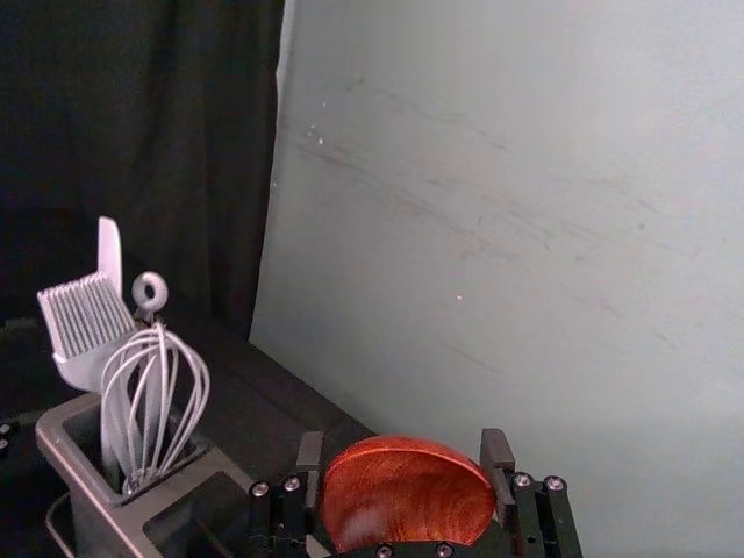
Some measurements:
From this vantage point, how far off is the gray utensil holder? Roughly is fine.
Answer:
I'd say 24 cm.
